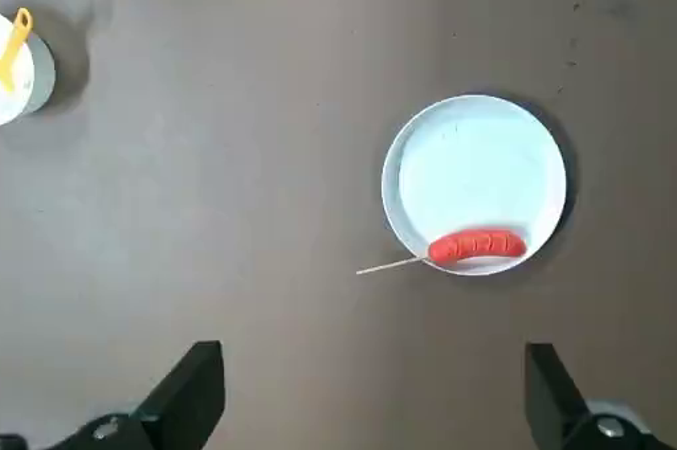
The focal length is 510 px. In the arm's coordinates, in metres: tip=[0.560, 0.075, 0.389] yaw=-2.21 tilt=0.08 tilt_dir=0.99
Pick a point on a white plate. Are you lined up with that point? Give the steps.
White plate: at (473, 162)
Spot straight below the gripper: (429, 176)
Error right in the image ≈ 0.045 m
Error up in the image ≈ 0.015 m
Image right, in the arm's axes = (cos(yaw), sin(yaw)) = (cos(-2.21), sin(-2.21)) = (-0.597, -0.803)
Image up, in the arm's axes = (-sin(yaw), cos(yaw)) = (0.803, -0.597)
Move = error right × image right + error up × image up = 0.045 × (-0.597, -0.803) + 0.015 × (0.803, -0.597) = (-0.015, -0.045) m
Target = tip + move = (0.560, 0.075) + (-0.015, -0.045) = (0.545, 0.030) m
Length of the move = √((-0.015)² + (-0.045)²) = 0.047 m
Lined up (within 0.02 m)? 0.047 ≥ 0.02, so no
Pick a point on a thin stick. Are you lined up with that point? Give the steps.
Thin stick: at (417, 258)
Spot straight below the gripper: (429, 176)
Error right in the image ≈ -0.012 m
Error up in the image ≈ -0.086 m
Image right, in the arm's axes = (cos(yaw), sin(yaw)) = (cos(-2.21), sin(-2.21)) = (-0.597, -0.803)
Image up, in the arm's axes = (-sin(yaw), cos(yaw)) = (0.803, -0.597)
Move = error right × image right + error up × image up = -0.012 × (-0.597, -0.803) + (-0.086) × (0.803, -0.597) = (-0.062, 0.061) m
Target = tip + move = (0.560, 0.075) + (-0.062, 0.061) = (0.498, 0.136) m
Length of the move = √((-0.062)² + 0.061²) = 0.087 m
Lined up (within 0.02 m)? 0.087 ≥ 0.02, so no
